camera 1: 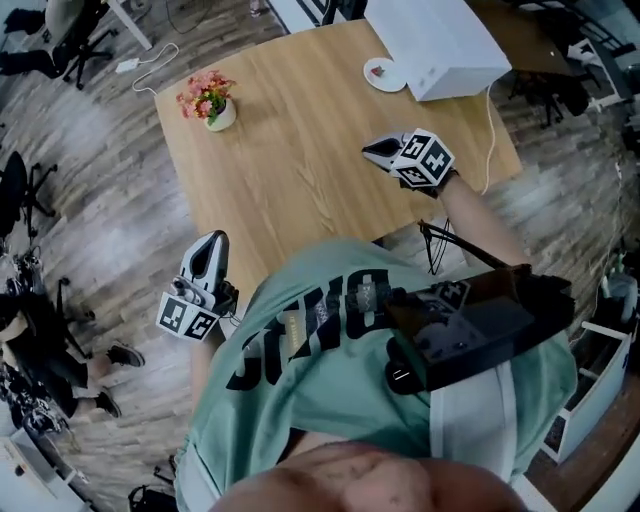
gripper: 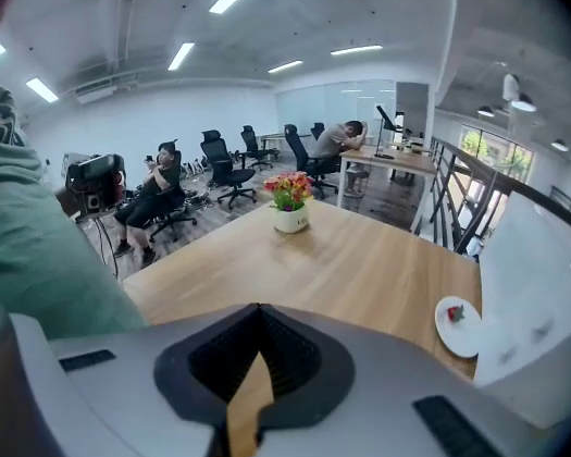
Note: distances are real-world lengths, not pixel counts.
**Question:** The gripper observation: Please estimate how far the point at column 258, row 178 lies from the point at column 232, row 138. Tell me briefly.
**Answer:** 2.54 meters or so.

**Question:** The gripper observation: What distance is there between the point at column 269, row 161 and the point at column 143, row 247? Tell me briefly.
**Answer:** approx 4.42 meters

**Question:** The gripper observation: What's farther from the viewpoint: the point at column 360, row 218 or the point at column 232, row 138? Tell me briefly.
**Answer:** Farther: the point at column 232, row 138

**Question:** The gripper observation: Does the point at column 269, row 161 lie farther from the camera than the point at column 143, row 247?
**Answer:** Yes

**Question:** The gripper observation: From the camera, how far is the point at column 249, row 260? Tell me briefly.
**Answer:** Somewhere near 0.45 meters.

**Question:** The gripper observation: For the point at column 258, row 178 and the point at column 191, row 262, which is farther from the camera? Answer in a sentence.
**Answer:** The point at column 258, row 178, it's more distant.

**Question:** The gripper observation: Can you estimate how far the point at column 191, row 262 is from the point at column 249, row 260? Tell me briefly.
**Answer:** About 0.18 meters, straight-line.

